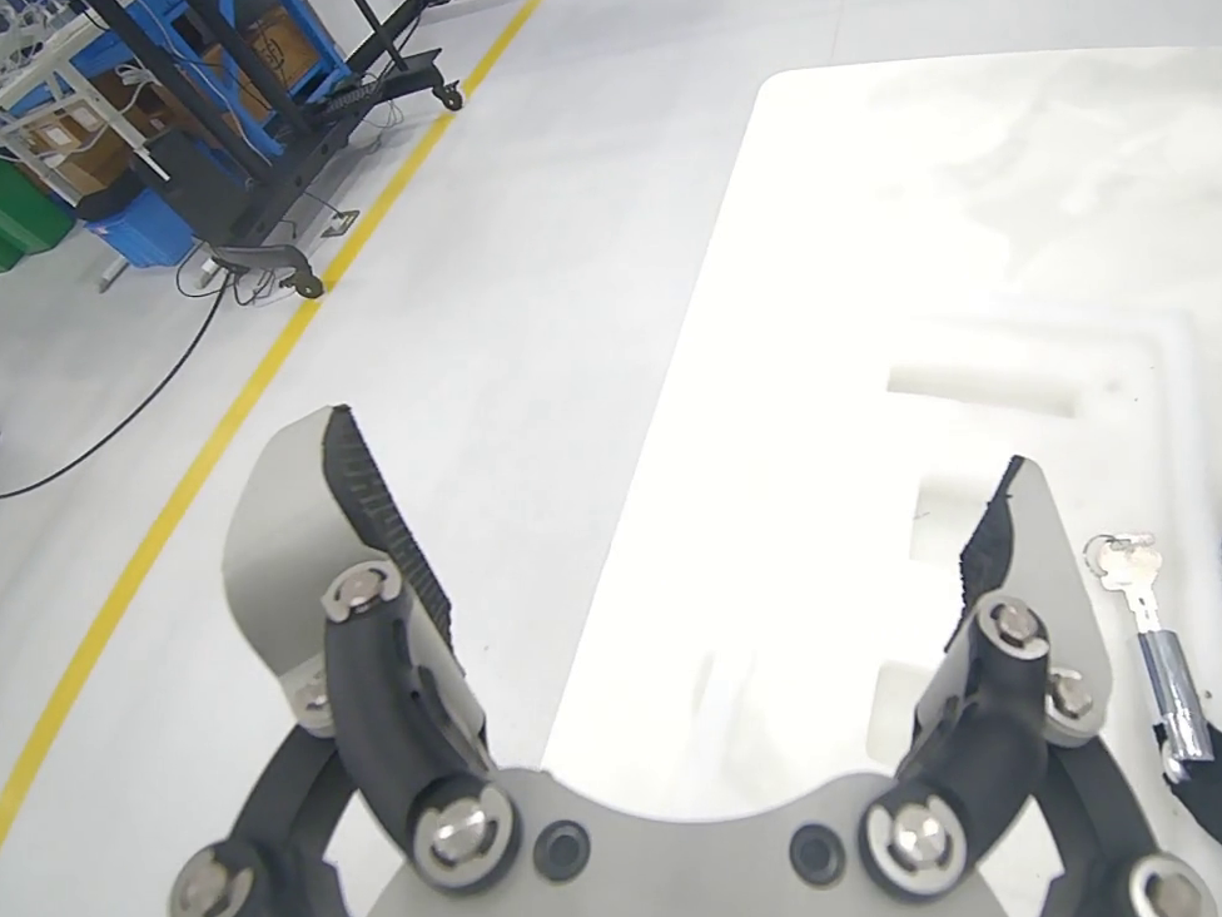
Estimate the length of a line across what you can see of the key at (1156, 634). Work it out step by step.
Actual size ≈ 9.5 cm
Opposite edges: (1114, 536), (1210, 759)
Size in pixels = sqrt((1210 - 1114)^2 + (759 - 536)^2) = 243 px
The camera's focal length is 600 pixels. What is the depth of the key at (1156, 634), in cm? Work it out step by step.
Distance = focal length * actual size / size in pixels = 600 * 9.5 / 243 = 23.5 cm
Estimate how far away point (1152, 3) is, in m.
1.50
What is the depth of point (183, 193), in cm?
170.5
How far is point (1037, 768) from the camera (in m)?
0.07
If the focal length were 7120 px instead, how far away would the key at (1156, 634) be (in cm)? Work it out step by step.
Distance = focal length * actual size / size in pixels = 7120 * 9.5 / 243 = 278.4 cm
